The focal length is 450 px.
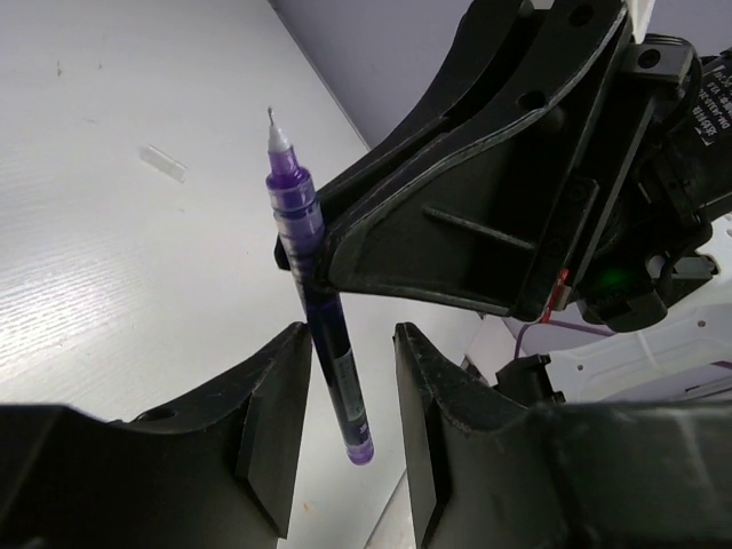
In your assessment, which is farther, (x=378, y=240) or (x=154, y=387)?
(x=154, y=387)

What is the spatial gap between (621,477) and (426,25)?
32.35 inches

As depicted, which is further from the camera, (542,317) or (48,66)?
(48,66)

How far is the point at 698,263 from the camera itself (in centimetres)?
25.6

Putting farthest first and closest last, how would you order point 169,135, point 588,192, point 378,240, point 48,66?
1. point 169,135
2. point 48,66
3. point 588,192
4. point 378,240

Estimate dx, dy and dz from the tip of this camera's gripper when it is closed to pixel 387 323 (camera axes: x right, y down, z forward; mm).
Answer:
(29, 39, 435)

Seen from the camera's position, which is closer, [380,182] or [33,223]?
[380,182]

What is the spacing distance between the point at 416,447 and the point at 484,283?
0.078m

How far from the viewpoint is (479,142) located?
118 millimetres

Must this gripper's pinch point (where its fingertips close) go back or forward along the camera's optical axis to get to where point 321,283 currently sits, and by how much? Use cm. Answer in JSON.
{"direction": "back", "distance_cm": 4.8}

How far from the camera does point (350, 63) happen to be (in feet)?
2.627

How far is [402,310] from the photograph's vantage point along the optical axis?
2.045ft

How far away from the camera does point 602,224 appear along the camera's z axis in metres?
0.152

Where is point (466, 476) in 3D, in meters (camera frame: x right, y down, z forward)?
(0.011, 0.023, 0.052)

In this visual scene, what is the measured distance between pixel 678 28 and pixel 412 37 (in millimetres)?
378

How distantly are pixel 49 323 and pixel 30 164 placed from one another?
0.130 meters

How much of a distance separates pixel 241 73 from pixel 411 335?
589 mm

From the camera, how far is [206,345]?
377 millimetres

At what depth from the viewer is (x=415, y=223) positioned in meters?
0.117

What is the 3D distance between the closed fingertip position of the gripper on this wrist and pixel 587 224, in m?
0.087

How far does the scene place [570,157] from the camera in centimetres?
13.8

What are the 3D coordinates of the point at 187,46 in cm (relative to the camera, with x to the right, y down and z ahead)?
(-22.2, -28.6, 54.0)

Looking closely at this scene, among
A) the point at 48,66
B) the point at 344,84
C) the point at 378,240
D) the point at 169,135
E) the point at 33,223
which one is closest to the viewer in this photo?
the point at 378,240

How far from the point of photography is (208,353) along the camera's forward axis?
375 millimetres

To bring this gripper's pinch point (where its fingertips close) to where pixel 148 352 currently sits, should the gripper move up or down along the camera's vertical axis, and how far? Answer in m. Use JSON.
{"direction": "down", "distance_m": 0.038}

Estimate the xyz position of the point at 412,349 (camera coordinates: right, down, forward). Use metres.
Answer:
(0.011, 0.017, 0.112)

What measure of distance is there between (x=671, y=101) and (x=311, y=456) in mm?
371
